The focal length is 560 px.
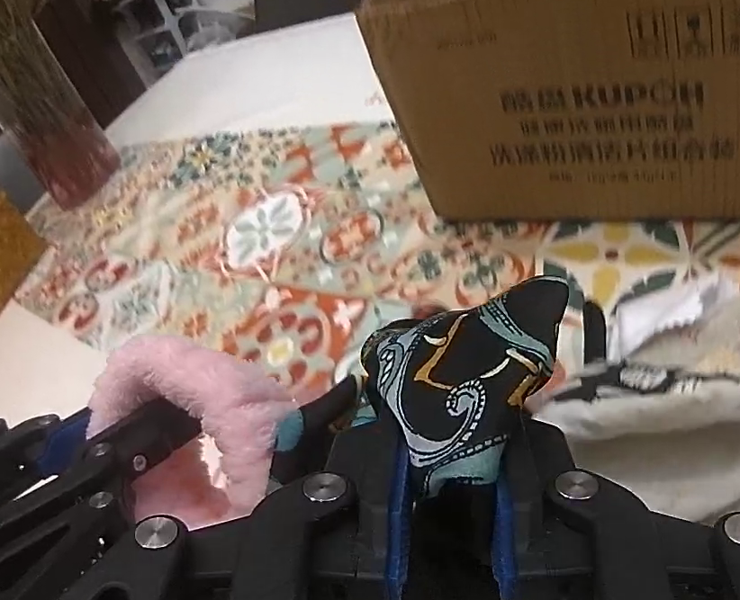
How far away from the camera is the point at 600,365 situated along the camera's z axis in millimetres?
227

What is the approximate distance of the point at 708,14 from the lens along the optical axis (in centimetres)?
17.7

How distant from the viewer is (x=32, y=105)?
1.948 ft

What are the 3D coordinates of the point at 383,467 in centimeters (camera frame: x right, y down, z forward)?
(0.2, 2.8, 8.9)

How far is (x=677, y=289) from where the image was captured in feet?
0.801

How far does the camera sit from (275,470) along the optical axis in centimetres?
12.9

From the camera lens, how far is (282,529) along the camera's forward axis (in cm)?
7.3

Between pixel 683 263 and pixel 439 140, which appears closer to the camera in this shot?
pixel 683 263

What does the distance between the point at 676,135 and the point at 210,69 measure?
2.605ft

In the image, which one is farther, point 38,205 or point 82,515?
point 38,205

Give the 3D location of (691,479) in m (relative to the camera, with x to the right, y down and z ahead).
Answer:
(0.113, 0.069, 0.170)

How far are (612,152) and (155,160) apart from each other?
1.902 feet

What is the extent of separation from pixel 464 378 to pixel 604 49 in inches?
7.43

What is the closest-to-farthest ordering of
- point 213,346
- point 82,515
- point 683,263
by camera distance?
point 82,515 < point 683,263 < point 213,346

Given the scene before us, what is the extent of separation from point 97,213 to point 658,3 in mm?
651

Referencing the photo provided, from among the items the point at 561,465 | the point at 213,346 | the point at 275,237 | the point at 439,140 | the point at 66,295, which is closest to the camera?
the point at 561,465

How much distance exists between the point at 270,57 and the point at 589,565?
0.806 metres

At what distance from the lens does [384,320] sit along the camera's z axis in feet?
1.077

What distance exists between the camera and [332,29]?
73.1 cm

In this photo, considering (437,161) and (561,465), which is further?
(437,161)

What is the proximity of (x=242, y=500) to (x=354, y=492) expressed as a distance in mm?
71

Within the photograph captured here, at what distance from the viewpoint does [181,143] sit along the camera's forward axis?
2.171 feet

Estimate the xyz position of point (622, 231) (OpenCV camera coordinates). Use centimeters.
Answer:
(14.5, -3.8, 29.5)
